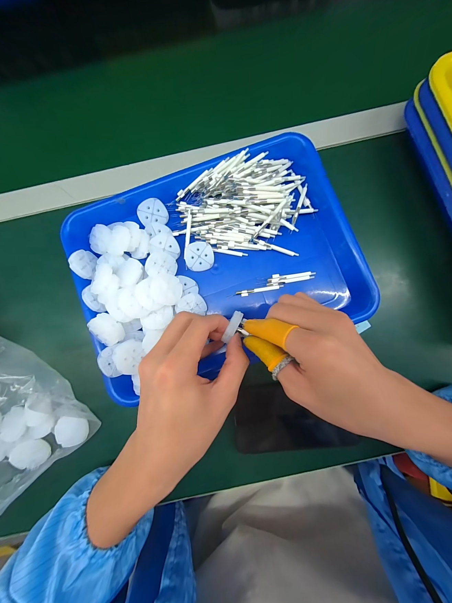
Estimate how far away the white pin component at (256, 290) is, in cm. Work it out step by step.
Endpoints: (236, 294), (283, 286)
Physical span: about 6.0 cm
Span in the image = sqrt((283 - 236)^2 + (294 - 286)^2) = 48 px
Focal length: about 210 px
Depth = focal length * physical span / span in the image = 210 * 6.0 / 48 = 26.2 cm
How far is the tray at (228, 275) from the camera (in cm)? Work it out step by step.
Endpoints: (103, 379), (374, 278)
Physical span: about 34.3 cm
Span in the image = sqrt((374 - 103)^2 + (379 - 278)^2) = 289 px
Depth = focal length * physical span / span in the image = 210 * 34.3 / 289 = 24.9 cm
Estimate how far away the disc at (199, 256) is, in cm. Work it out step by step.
Endpoints: (199, 241), (199, 272)
Physical span: about 3.8 cm
Span in the image = 272 - 241 = 31 px
Depth = focal length * physical span / span in the image = 210 * 3.8 / 31 = 25.7 cm
